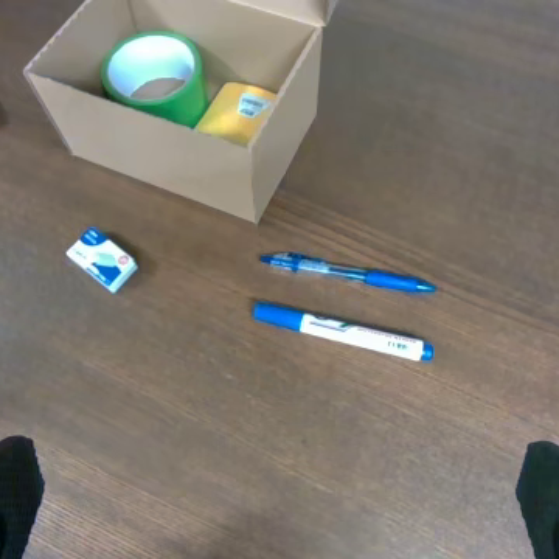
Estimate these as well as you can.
<question>What is the cardboard box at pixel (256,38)'s position relative to the fingertips, in the tool frame? No need to be exact. Tell me briefly.</question>
<answer>Move 1 inch left, 3 inches up and 16 inches forward.</answer>
<question>Does the pen at pixel (401,347) lie closer than 8 inches to the tips of the claw? Reply YES or NO.</question>
<answer>NO</answer>
